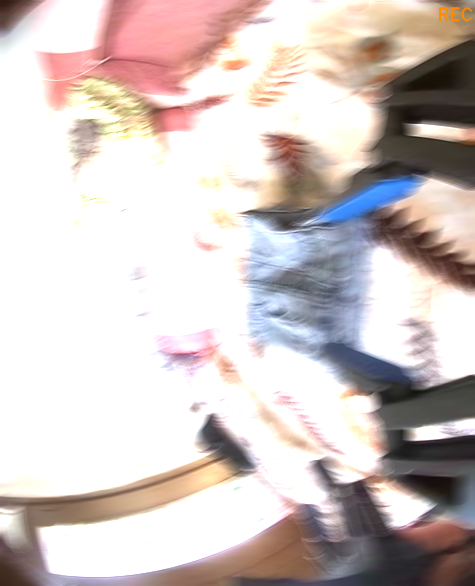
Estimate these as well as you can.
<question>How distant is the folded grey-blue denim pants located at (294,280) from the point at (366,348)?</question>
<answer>136mm.</answer>
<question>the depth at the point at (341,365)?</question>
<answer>98mm.</answer>
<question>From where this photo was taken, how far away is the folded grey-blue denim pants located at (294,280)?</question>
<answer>320mm.</answer>
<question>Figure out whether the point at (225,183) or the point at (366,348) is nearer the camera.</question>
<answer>The point at (366,348).</answer>
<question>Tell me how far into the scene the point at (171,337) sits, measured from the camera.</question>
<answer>760mm.</answer>
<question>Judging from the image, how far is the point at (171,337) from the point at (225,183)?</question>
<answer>511mm.</answer>
